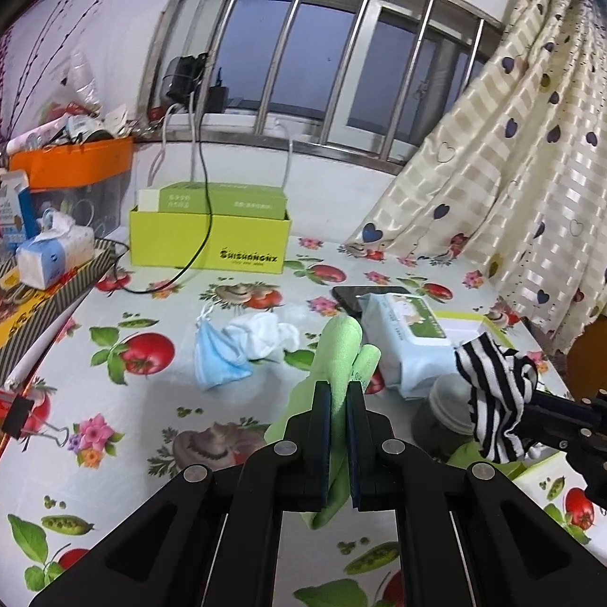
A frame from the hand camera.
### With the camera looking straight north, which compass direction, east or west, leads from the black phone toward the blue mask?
west

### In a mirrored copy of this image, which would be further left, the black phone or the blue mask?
the black phone

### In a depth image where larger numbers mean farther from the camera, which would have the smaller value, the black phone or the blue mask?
the blue mask

